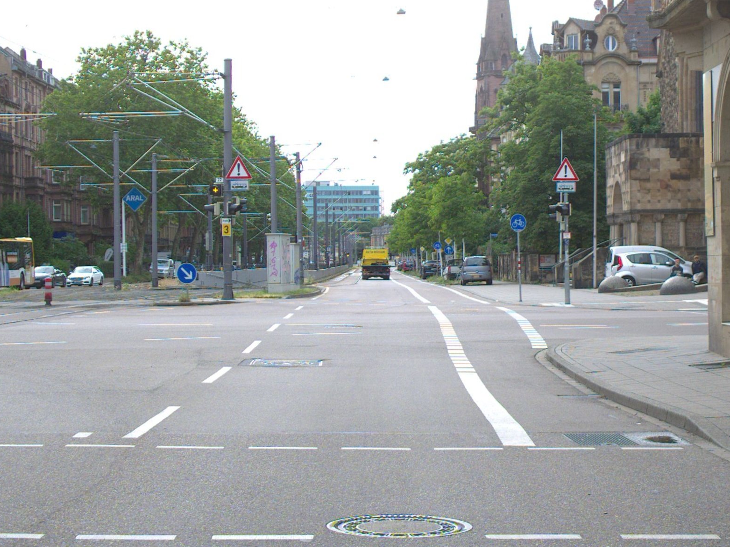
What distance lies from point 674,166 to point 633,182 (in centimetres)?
445

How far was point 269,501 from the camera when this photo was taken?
9597 millimetres

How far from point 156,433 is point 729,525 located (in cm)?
590

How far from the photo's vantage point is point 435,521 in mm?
8856

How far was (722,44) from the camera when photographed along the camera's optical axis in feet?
70.8

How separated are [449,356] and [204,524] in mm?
15837

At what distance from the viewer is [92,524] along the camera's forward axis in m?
8.69

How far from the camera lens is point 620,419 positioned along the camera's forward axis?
15083 mm

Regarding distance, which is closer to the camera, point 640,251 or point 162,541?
point 162,541

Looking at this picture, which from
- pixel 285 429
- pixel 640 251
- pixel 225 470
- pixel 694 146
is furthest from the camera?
pixel 694 146

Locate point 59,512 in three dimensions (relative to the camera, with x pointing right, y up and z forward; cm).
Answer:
(-173, -134, 906)

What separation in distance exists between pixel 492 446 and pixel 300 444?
1.52m

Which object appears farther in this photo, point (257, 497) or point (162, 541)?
point (257, 497)

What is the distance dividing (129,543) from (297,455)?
12.8ft

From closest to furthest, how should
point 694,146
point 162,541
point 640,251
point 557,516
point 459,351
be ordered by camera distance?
point 162,541 → point 557,516 → point 459,351 → point 640,251 → point 694,146

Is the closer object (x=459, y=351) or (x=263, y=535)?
(x=263, y=535)

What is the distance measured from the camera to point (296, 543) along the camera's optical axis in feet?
26.7

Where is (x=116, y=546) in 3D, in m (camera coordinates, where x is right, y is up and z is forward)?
(-1.25, -1.37, 8.12)

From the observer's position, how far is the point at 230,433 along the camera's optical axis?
44.3ft

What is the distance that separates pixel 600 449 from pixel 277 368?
31.9ft

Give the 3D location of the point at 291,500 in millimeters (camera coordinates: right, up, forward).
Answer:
(-441, -1356, 9622)

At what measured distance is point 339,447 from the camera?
12380 millimetres

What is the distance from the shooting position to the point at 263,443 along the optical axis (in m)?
12.7
